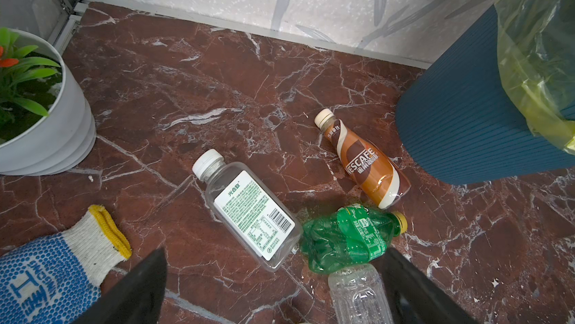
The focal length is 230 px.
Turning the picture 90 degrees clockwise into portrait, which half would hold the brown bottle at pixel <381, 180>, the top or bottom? bottom
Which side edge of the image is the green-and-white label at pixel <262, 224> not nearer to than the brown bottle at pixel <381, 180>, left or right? right
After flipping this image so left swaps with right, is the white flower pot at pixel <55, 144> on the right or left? right
